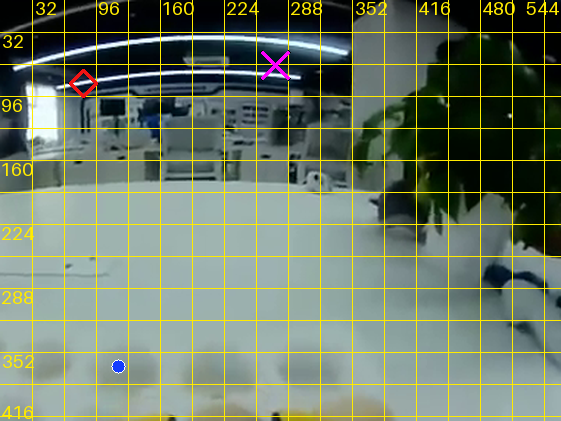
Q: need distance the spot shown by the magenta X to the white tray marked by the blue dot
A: 651.3 cm.
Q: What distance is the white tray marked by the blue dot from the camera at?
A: 16.6 cm.
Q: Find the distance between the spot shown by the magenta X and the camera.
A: 588.9 cm.
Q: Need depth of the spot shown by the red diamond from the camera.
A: 504.0 cm.
